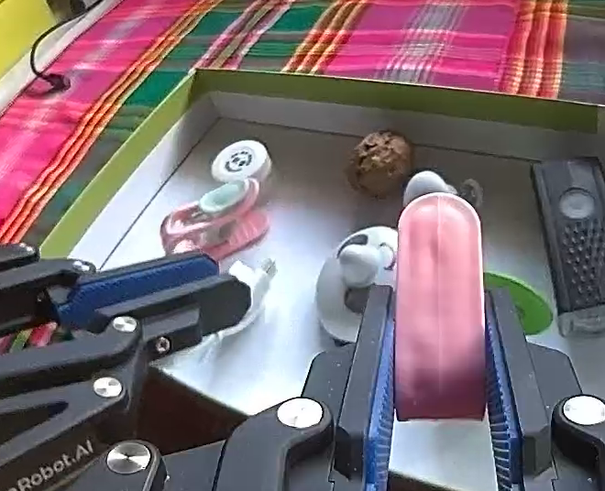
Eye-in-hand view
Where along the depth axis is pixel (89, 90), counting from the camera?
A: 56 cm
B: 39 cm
B
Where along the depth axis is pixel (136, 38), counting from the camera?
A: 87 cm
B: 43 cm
B
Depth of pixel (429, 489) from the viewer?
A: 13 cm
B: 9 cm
A
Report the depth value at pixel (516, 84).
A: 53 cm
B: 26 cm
B
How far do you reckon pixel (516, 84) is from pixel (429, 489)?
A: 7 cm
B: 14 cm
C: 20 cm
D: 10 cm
C
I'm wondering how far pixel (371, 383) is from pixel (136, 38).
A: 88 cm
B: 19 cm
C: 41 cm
C
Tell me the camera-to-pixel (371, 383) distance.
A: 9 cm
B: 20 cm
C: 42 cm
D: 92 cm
A
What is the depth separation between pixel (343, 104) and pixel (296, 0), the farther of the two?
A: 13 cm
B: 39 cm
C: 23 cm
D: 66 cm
A
